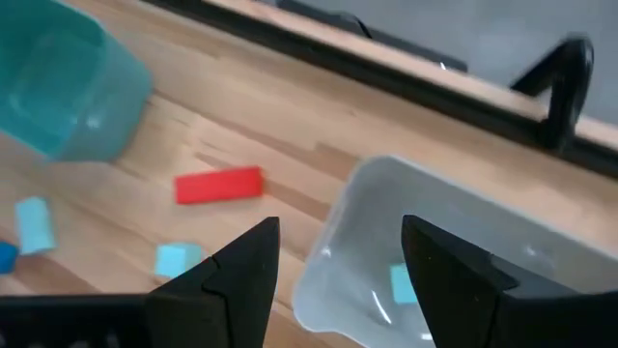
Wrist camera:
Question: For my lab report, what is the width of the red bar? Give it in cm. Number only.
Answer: 2.9

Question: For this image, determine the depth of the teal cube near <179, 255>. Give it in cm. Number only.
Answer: 30.1

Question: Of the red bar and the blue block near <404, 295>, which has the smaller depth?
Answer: blue block

